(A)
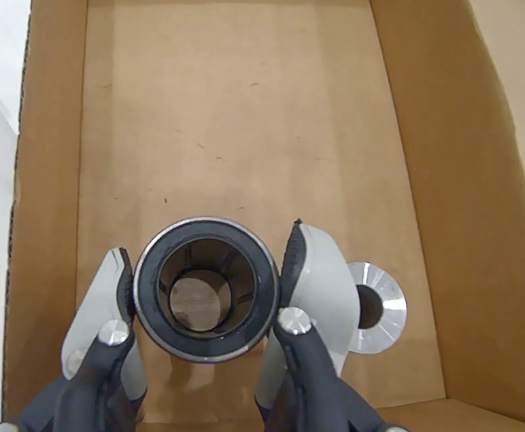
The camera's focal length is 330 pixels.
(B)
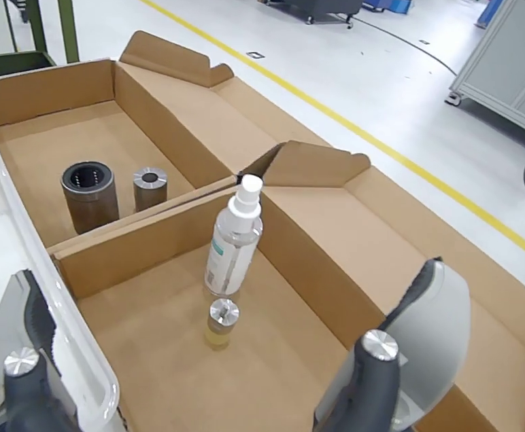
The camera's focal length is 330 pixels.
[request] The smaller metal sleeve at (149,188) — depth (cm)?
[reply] 34.6 centimeters
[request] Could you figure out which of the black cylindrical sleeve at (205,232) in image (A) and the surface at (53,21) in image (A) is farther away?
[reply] The surface at (53,21) in image (A)
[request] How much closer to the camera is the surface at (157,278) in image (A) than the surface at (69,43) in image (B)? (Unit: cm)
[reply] 56.8 centimeters
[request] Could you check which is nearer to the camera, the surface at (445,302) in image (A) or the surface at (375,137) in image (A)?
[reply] The surface at (445,302) in image (A)
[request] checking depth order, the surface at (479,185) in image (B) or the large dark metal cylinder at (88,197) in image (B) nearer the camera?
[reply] The large dark metal cylinder at (88,197) in image (B)
